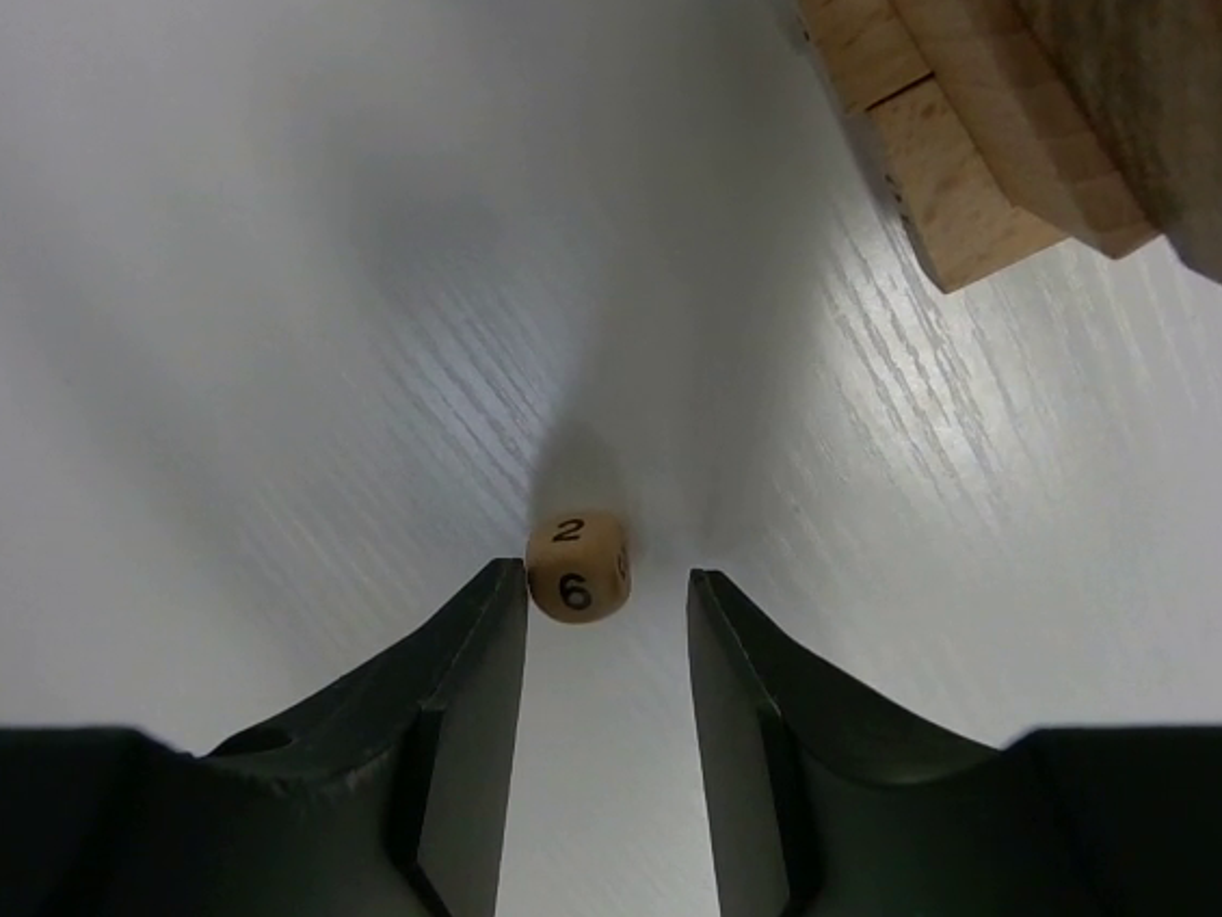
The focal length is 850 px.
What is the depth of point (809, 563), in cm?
15.4
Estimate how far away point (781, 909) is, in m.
0.065
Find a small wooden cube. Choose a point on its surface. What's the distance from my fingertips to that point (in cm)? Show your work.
Where the fingertips would meet: at (598, 588), depth ≈ 14.9 cm
Small wooden cube: at (578, 550), depth ≈ 13.7 cm
Ahead = object depth - fingertip depth = 13.7 - 14.9 = -1.2 cm
Right of the fingertips ≈ -0.3 cm
Down from the fingertips ≈ -0.8 cm
Straight-line distance = √(ahead² + right² + down²) = √((-1.2)² + (-0.3)² + (-0.8)²) = 1.5 cm
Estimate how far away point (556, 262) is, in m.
0.136
